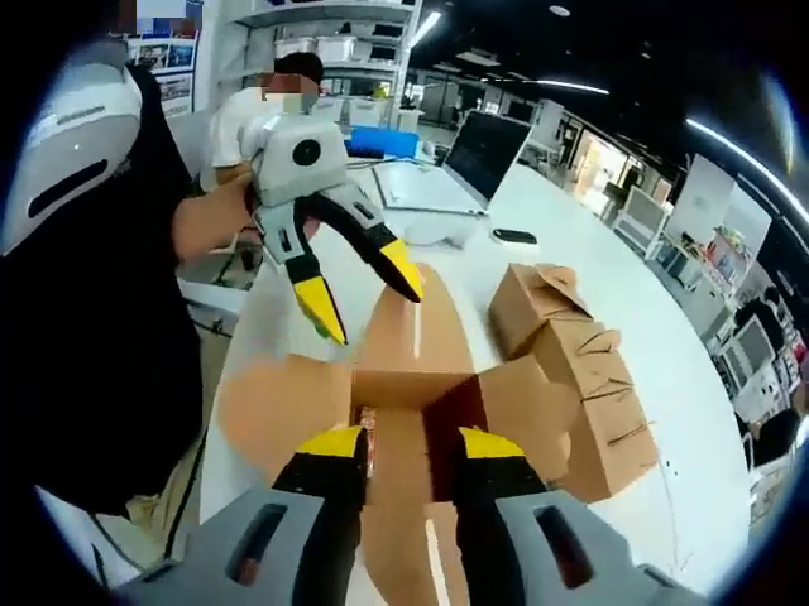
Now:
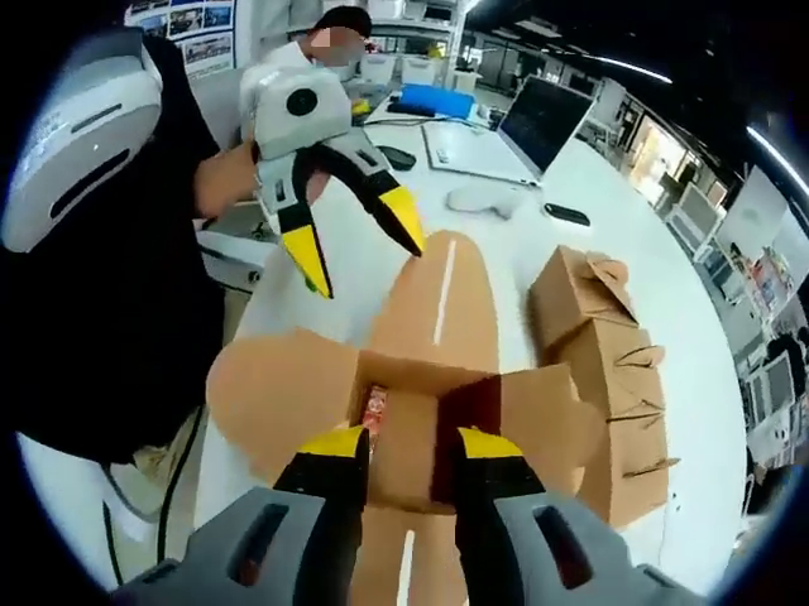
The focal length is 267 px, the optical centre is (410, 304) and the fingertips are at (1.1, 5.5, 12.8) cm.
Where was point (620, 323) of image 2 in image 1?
[575, 320]
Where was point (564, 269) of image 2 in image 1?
[518, 284]
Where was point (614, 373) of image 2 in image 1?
[577, 359]
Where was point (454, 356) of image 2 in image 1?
[433, 365]
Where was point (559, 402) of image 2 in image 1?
[533, 386]
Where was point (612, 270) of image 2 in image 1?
[561, 276]
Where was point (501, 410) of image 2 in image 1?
[483, 404]
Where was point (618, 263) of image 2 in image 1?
[566, 269]
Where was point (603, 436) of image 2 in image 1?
[580, 413]
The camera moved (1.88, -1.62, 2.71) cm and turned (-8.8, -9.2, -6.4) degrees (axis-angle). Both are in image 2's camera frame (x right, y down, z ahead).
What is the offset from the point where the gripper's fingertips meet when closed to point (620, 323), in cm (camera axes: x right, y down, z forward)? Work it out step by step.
Same point in image 1: (575, 320)
Lens distortion: significant, but it mostly cancels in the depth
With the camera's turn undone = (575, 320) rotated by (8.8, 9.2, 6.4) degrees = (640, 302)
Parallax in y = 302 - 323 = -21 px
Pixels from centre = 302 - 304 = -2 px
Depth = (focal length · move down - pixels from centre · move ahead) / parallax = (267 · (-1.62) - (-2) · 2.71) / (-21) = (-432.54 - (-5.42)) / (-21) = -427.12 / (-21) = 20.3 cm
Right of the camera ≈ 20.7 cm
Down from the camera ≈ 1.9 cm
Offset = (right, down, depth) - fingertips = (20.7, 1.9, 20.3) - (1.1, 5.5, 12.8) = (19.6, -3.6, 7.5) cm
If I closed now, would that point be between the fingertips? no
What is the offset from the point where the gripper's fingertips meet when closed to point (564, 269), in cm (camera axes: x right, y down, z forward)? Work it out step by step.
Same point in image 1: (518, 284)
Lens distortion: too large to triangulate
Depth by eye ≈ 24.8 cm
Right of the camera ≈ 16.4 cm
Down from the camera ≈ -3.7 cm
Offset = (right, down, depth) - fingertips = (16.4, -3.7, 24.8) - (1.1, 5.5, 12.8) = (15.3, -9.2, 12.0) cm
If I closed now, would that point be between the fingertips? no
